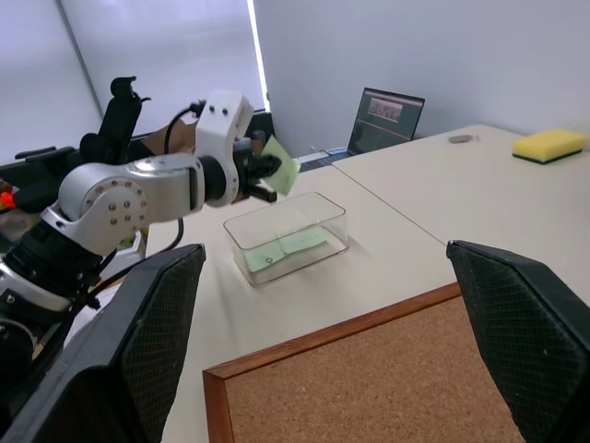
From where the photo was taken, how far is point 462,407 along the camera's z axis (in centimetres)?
26.1

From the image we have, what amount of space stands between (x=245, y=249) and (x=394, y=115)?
808 millimetres

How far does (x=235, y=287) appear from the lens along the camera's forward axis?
458 mm

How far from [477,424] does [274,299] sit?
23.6cm

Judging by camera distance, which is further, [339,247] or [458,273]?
[339,247]

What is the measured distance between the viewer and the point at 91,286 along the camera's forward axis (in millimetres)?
306

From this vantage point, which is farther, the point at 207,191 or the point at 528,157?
the point at 528,157

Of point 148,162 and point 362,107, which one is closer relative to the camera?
point 148,162

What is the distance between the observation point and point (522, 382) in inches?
2.76

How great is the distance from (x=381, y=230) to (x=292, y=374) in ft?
0.91

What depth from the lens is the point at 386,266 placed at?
44.8 centimetres

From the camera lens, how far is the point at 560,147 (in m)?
0.64

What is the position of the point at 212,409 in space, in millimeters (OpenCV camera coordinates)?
(-64, 153, 293)

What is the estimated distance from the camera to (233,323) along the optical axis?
0.40m

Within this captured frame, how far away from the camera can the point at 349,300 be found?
40.0 cm

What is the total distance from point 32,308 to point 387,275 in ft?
1.15

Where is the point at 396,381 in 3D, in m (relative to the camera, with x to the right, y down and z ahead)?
(0.085, 0.129, 0.289)

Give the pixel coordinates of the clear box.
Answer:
(285, 235)
